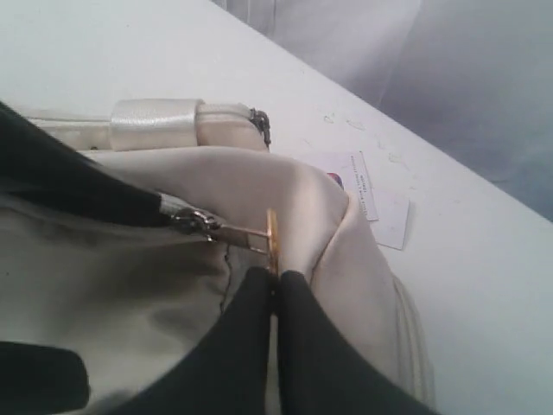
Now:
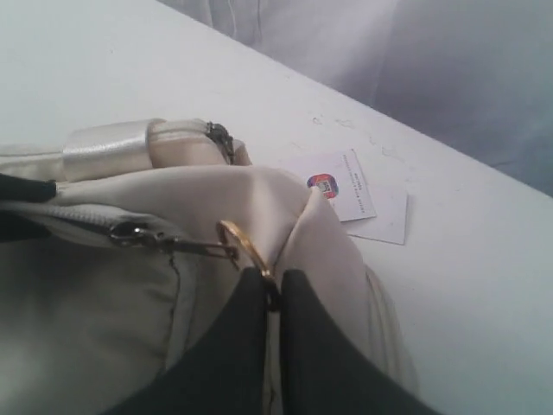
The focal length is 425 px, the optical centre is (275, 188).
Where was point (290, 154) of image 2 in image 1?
[299, 149]
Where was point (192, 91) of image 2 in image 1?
[206, 75]
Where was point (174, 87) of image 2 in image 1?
[188, 69]
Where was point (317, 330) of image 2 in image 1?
on the gripper
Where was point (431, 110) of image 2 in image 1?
[436, 121]
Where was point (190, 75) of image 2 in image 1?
[205, 59]
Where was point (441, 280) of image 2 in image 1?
[434, 288]
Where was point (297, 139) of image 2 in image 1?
[307, 135]
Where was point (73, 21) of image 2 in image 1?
out of view
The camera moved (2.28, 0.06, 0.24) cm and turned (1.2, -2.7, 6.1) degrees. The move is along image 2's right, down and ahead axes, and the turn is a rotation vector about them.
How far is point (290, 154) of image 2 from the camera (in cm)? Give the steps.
Match in image 1: (299, 149)
Lens distortion: small
Without the rotation = (299, 149) rotated by (-1.2, 2.7, -6.1) degrees = (315, 154)
Disparity in x = 315 - 290 = 25 px
Pixels from centre = 315 - 275 = 40 px
Depth = (focal length * move right - pixels from centre * move ahead) / disparity = (425 * 2.28 - 40 * 0.24) / 25 = (969 - 9.6) / 25 = 959.4 / 25 = 38.4 cm
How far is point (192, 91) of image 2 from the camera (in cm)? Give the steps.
Match in image 1: (206, 75)
Lens distortion: small
Without the rotation = (206, 75) rotated by (-1.2, 2.7, -6.1) degrees = (216, 92)
Disparity in x = 216 - 192 = 24 px
Pixels from centre = 216 - 275 = -59 px
Depth = (focal length * move right - pixels from centre * move ahead) / disparity = (425 * 2.28 - (-59) * 0.24) / 24 = (969 - (-14.16)) / 24 = 983.16 / 24 = 41.0 cm
